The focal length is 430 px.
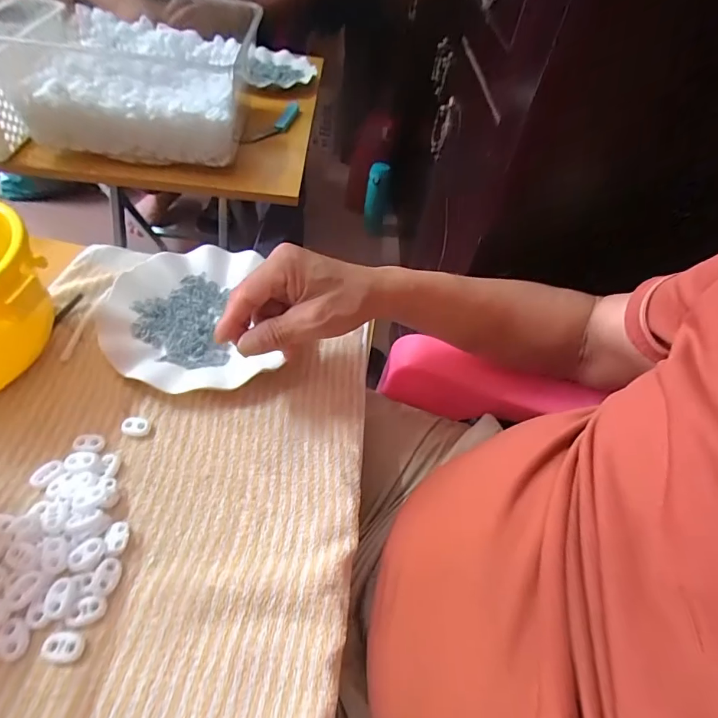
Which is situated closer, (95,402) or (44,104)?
(95,402)

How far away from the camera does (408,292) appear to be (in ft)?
1.153

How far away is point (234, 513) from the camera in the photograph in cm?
32.0

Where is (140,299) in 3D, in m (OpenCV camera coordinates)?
(-0.217, -0.059, 0.429)

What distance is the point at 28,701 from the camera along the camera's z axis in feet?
0.796

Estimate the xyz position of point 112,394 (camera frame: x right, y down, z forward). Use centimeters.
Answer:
(-20.9, 3.0, 36.8)

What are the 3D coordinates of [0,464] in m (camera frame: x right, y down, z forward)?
(-0.266, 0.079, 0.321)

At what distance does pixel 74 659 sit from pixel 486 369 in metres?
0.385

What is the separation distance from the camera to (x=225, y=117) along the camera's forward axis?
558 mm

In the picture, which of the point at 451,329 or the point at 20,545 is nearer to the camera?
the point at 20,545

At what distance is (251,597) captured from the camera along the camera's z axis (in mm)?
281

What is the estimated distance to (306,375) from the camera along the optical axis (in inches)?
15.17

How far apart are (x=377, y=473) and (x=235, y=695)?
0.674ft

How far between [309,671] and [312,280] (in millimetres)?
255

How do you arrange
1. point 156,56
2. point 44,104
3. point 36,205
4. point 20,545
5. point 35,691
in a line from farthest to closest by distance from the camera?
point 36,205 → point 156,56 → point 44,104 → point 20,545 → point 35,691

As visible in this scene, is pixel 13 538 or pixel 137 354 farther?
pixel 137 354

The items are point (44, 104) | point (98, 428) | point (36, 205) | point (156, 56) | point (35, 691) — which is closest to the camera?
point (35, 691)

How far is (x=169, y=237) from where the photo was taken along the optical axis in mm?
1198

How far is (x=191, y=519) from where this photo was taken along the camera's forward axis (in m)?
0.314

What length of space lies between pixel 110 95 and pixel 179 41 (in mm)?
206

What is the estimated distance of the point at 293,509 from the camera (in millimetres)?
328

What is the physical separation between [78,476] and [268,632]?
6.86 inches

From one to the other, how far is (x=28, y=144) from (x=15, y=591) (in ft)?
1.918
